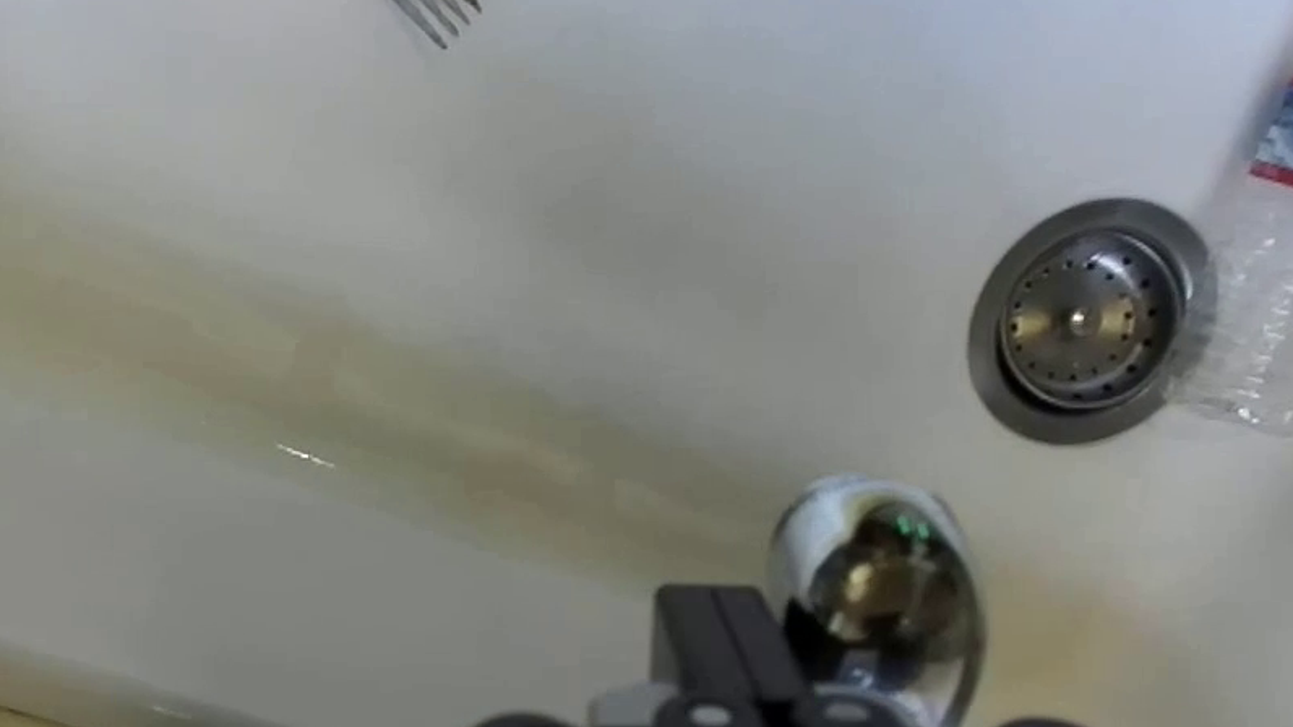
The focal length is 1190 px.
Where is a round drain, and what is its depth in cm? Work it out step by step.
Pixel: (1086, 296)
Edges: (1042, 439), (1117, 199)
Span in the image = √((1117 - 1042)² + (439 - 199)²) = 251 px
True span ≈ 10.8 cm
Depth = focal length · true span / span in the image = 1190 · 10.8 / 251 = 51.2 cm
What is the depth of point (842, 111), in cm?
48.9
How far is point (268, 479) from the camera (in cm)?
53.0
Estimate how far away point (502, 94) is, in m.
0.481
